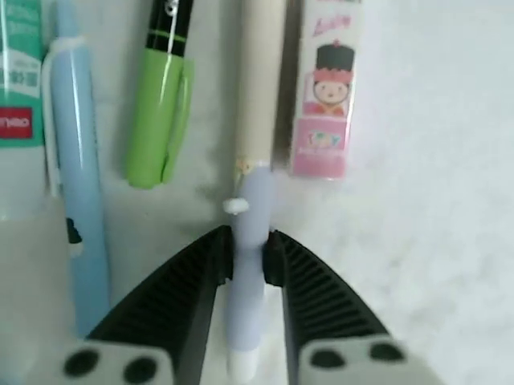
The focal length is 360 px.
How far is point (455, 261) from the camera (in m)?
0.153
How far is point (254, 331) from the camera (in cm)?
15.8
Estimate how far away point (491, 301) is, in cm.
15.8
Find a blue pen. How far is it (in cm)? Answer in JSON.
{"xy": [68, 104], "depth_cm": 14.1}
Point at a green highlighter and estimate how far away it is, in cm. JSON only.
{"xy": [163, 102], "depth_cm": 13.8}
